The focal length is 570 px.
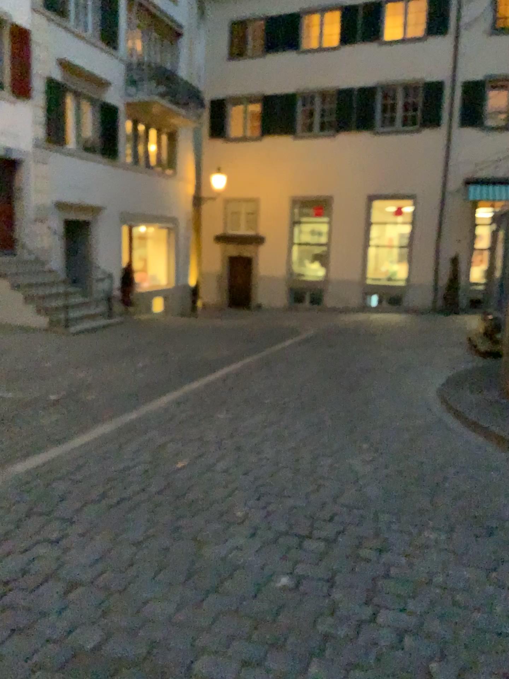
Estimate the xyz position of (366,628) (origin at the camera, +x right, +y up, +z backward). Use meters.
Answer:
(0.43, -1.12, -2.17)

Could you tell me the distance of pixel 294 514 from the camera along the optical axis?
10.3 feet

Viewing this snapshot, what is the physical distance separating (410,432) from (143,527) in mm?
2625

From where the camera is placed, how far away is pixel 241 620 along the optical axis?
218cm

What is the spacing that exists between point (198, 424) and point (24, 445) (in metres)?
1.39

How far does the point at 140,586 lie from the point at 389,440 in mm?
2643

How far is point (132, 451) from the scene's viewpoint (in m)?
4.09

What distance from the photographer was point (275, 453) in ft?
13.6

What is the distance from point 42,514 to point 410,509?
2030 mm

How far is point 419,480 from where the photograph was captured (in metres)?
3.72

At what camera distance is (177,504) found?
322 centimetres

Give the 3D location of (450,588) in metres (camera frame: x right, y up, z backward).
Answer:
(0.85, -1.11, -2.47)

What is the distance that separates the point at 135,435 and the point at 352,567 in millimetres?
2325

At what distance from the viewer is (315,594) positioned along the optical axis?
238cm

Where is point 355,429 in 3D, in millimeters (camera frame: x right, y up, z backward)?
(849, -814, -4773)

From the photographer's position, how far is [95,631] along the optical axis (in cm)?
210

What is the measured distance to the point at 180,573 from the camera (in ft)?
8.22
